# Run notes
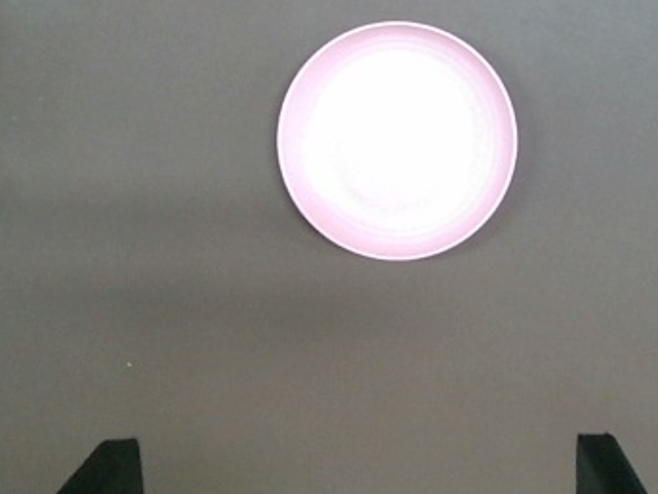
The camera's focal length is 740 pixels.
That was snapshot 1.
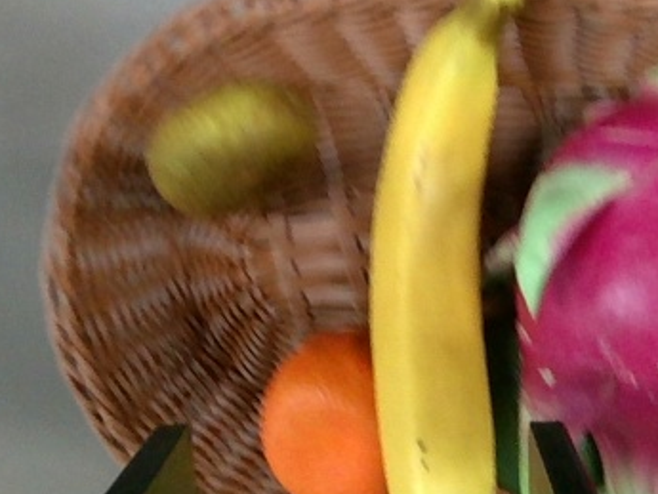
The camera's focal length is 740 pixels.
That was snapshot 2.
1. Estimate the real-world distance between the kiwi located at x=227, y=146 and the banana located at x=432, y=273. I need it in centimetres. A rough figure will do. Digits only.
10
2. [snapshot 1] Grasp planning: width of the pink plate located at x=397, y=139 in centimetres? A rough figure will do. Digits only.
20
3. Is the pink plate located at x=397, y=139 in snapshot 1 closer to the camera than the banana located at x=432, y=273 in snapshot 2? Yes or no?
No.
